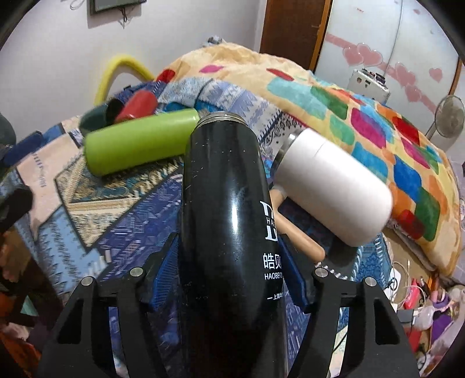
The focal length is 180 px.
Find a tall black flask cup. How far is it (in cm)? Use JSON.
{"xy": [231, 314], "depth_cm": 6.9}
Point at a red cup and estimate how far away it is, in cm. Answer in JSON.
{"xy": [142, 104], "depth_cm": 25.5}
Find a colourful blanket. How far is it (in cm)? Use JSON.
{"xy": [354, 134], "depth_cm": 40.9}
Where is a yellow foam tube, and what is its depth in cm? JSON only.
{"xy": [121, 59], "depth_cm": 82.2}
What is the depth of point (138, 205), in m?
0.197
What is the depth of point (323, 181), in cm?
15.5
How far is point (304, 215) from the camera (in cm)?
20.2
